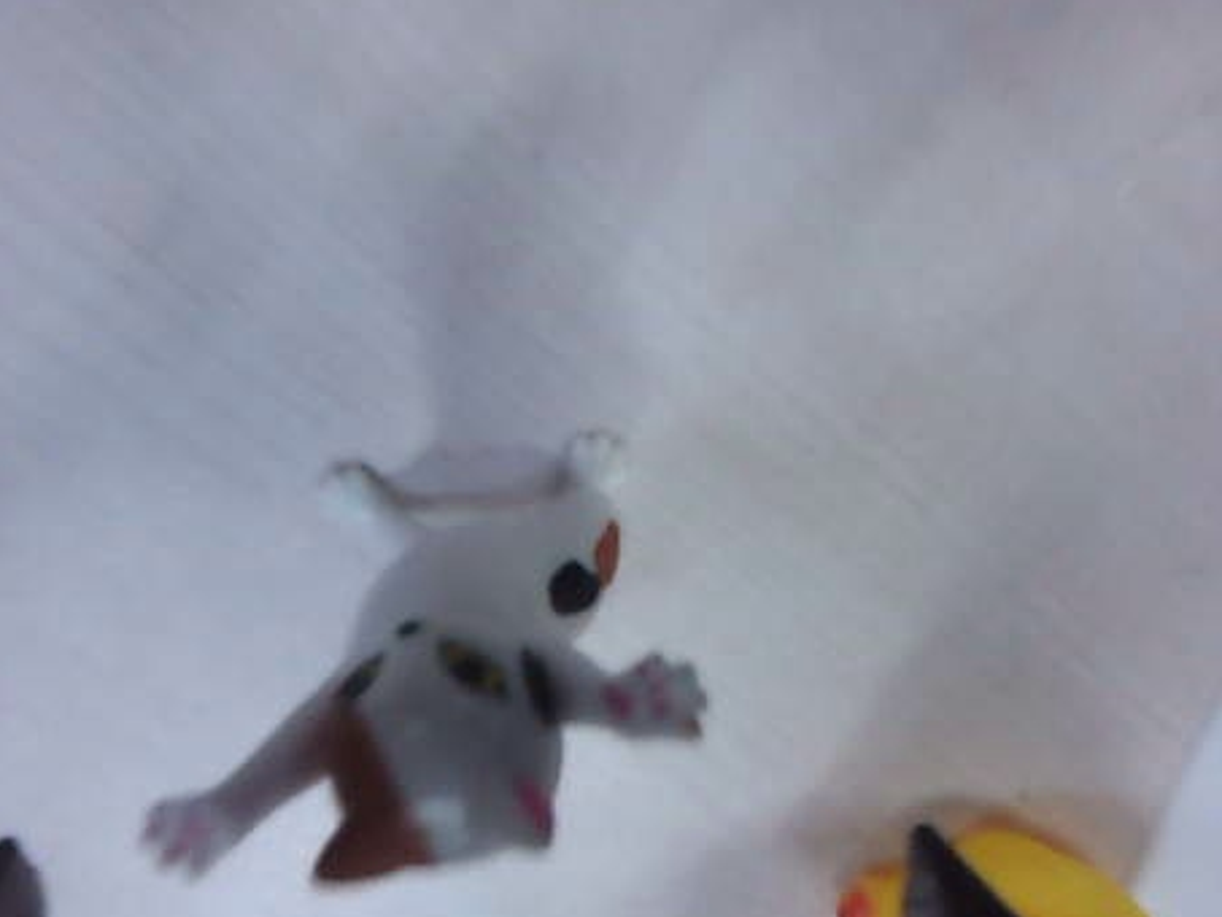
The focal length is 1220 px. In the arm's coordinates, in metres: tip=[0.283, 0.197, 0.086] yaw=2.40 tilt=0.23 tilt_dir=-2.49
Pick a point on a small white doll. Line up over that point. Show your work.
Small white doll: pixel (430, 732)
Where the gripper would land: (478, 848)
Gap right in the image ~ -0.005 m
Gap up in the image ~ 0.009 m
Image right, in the arm's axes = (cos(yaw), sin(yaw)) = (cos(2.40), sin(2.40)) = (-0.737, 0.675)
Image up, in the arm's axes = (-sin(yaw), cos(yaw)) = (-0.675, -0.737)
Move = gap right * image right + gap up * image up = -0.005 * (-0.737, 0.675) + 0.009 * (-0.675, -0.737) = (-0.002, -0.010) m
New position = tip + move = (0.283, 0.197) + (-0.002, -0.010) = (0.281, 0.187) m
Length of the move = sqrt((-0.002)**2 + (-0.010)**2) = 0.010 m
Lined up before moving (within 0.02 m)? 0.010 < 0.02, so yes
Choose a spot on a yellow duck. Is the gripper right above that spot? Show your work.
Yellow duck: pixel (1077, 912)
Where the gripper would land: (478, 848)
Gap right in the image ~ 0.070 m
Gap up in the image ~ -0.043 m
Image right, in the arm's axes = (cos(yaw), sin(yaw)) = (cos(2.40), sin(2.40)) = (-0.737, 0.675)
Image up, in the arm's axes = (-sin(yaw), cos(yaw)) = (-0.675, -0.737)
Move = gap right * image right + gap up * image up = 0.070 * (-0.737, 0.675) + (-0.043) * (-0.675, -0.737) = (-0.023, 0.079) m
New position = tip + move = (0.283, 0.197) + (-0.023, 0.079) = (0.260, 0.276) m
Length of the move = sqrt((-0.023)**2 + 0.079**2) = 0.082 m
Lined up (within 0.02 m)? 0.082 >= 0.02, so no
